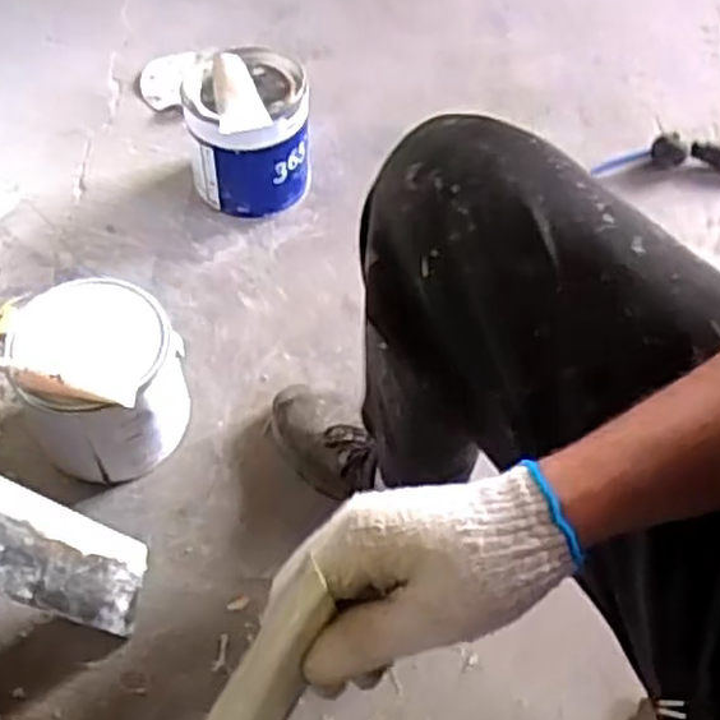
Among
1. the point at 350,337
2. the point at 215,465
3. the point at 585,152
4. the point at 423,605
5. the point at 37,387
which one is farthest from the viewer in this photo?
the point at 585,152

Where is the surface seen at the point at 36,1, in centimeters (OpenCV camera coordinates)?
(-51.0, -56.3, 138.3)

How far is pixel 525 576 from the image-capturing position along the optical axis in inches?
14.36

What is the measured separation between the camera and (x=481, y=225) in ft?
1.54

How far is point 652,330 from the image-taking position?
1.522ft

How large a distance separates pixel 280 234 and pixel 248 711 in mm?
838

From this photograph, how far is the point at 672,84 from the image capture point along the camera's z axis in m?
1.33

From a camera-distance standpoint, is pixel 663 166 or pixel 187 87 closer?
pixel 187 87

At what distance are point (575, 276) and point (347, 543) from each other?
196 millimetres

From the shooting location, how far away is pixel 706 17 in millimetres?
1465

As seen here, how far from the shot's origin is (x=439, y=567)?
0.36 metres

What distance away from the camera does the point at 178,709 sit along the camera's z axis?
2.594 feet

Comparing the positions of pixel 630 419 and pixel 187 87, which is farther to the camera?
pixel 187 87

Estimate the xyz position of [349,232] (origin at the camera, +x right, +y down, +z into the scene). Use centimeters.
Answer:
(-1.4, -16.2, 113.5)

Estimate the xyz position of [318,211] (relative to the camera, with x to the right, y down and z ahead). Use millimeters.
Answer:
(-55, -196, 1171)

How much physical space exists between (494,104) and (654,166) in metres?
0.24

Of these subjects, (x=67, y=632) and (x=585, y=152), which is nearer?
(x=67, y=632)

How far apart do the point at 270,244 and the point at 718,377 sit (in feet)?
2.56

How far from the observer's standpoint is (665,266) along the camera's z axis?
475 mm

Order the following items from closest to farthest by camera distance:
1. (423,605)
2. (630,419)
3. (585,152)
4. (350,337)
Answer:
(423,605), (630,419), (350,337), (585,152)

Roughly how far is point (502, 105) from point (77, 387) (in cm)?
75.7

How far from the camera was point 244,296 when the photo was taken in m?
1.07

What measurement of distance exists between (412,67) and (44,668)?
0.95 meters
